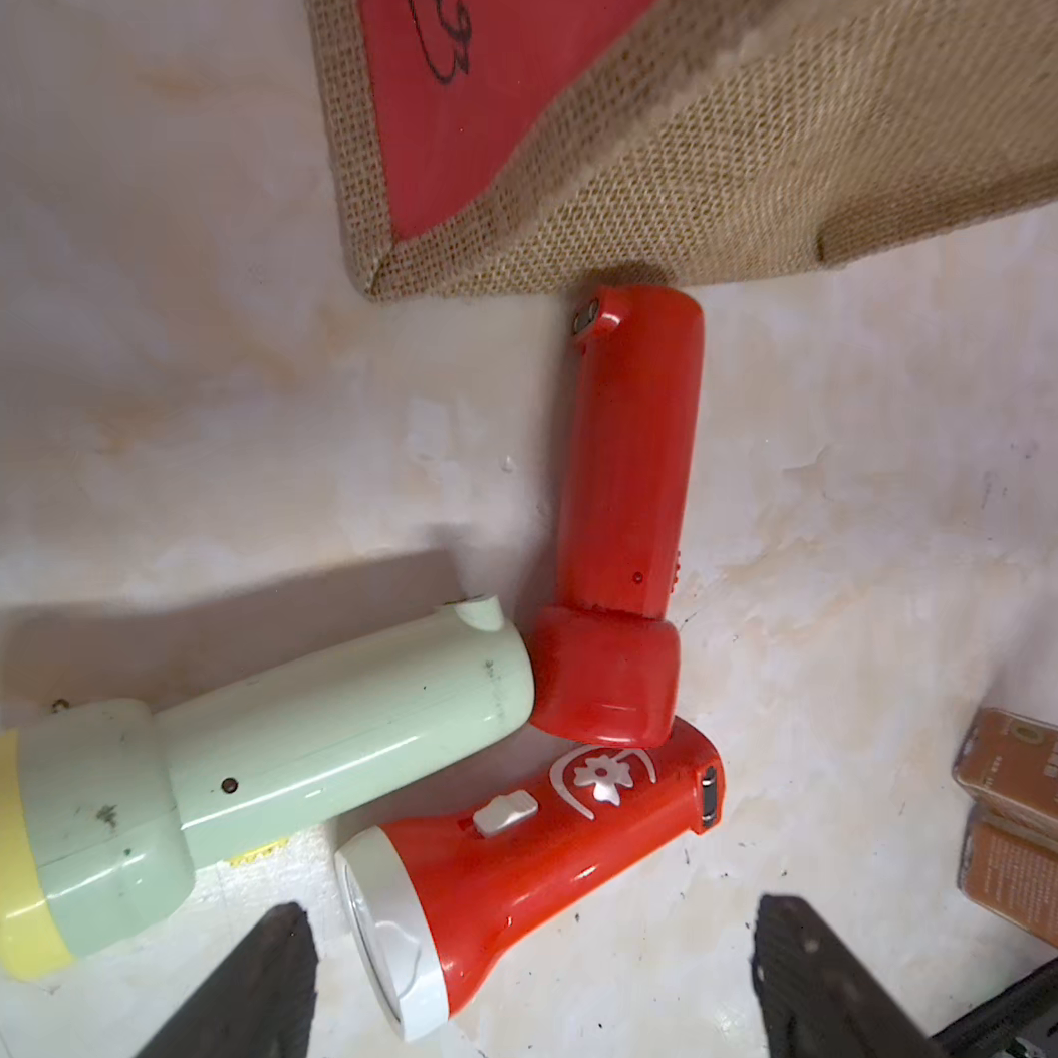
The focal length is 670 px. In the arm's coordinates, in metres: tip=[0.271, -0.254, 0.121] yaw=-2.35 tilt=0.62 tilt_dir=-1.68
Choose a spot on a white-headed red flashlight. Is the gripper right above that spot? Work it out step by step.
White-headed red flashlight: pixel (526, 864)
Going straight down, the gripper lands at: (378, 772)
Error right in the picture ≈ 0.039 m
Error up in the picture ≈ -0.031 m
Picture right, in the arm's axes = (cos(yaw), sin(yaw)) = (cos(-2.35), sin(-2.35)) = (-0.703, -0.711)
Picture up, in the arm's axes = (-sin(yaw), cos(yaw)) = (0.711, -0.703)
Move = error right * picture right + error up * picture up = 0.039 * (-0.703, -0.711) + (-0.031) * (0.711, -0.703) = (-0.049, -0.006) m
Goal = tip + move = (0.271, -0.254) + (-0.049, -0.006) = (0.222, -0.260) m
Distance to move = sqrt((-0.049)^2 + (-0.006)^2) = 0.049 m
Lined up (within 0.02 m)? 0.049 >= 0.02, so no
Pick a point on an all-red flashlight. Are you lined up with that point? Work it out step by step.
All-red flashlight: pixel (629, 479)
Going straight down, the gripper lands at: (378, 772)
Error right in the picture ≈ 0.073 m
Error up in the picture ≈ 0.064 m
Picture right, in the arm's axes = (cos(yaw), sin(yaw)) = (cos(-2.35), sin(-2.35)) = (-0.703, -0.711)
Picture up, in the arm's axes = (-sin(yaw), cos(yaw)) = (0.711, -0.703)
Move = error right * picture right + error up * picture up = 0.073 * (-0.703, -0.711) + 0.064 * (0.711, -0.703) = (-0.006, -0.097) m
Goal = tip + move = (0.271, -0.254) + (-0.006, -0.097) = (0.265, -0.351) m
Distance to move = sqrt((-0.006)^2 + (-0.097)^2) = 0.097 m
Lined up (within 0.02 m)? 0.097 >= 0.02, so no
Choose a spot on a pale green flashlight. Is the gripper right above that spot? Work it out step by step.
Pale green flashlight: pixel (306, 749)
Going straight down, the gripper lands at: (378, 772)
Error right in the picture ≈ -0.016 m
Error up in the picture ≈ 0.008 m
Picture right, in the arm's axes = (cos(yaw), sin(yaw)) = (cos(-2.35), sin(-2.35)) = (-0.703, -0.711)
Picture up, in the arm's axes = (-sin(yaw), cos(yaw)) = (0.711, -0.703)
Move = error right * picture right + error up * picture up = -0.016 * (-0.703, -0.711) + 0.008 * (0.711, -0.703) = (0.017, 0.006) m
Goal = tip + move = (0.271, -0.254) + (0.017, 0.006) = (0.288, -0.248) m
Distance to move = sqrt(0.017^2 + 0.006^2) = 0.018 m
Lined up (within 0.02 m)? 0.018 < 0.02, so yes
